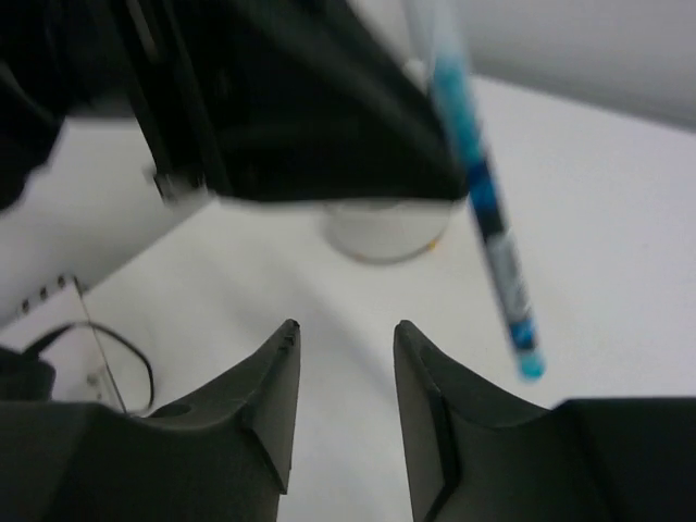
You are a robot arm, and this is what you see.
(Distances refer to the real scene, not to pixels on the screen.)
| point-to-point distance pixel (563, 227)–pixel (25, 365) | 21.1 inches |
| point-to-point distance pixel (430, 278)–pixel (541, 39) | 17.9 inches |
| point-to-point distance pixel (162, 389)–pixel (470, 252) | 14.9 inches |
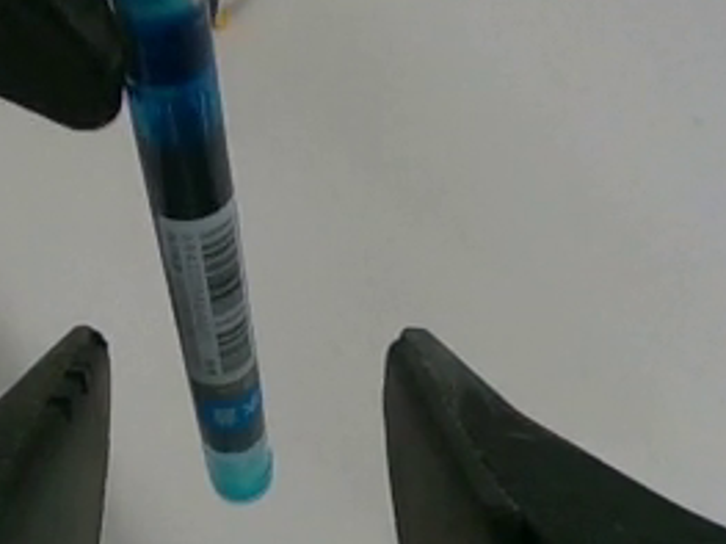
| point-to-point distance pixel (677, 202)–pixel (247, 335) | 14.2 inches |
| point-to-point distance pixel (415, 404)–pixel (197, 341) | 1.2 inches |
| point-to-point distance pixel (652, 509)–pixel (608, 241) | 14.6 inches |
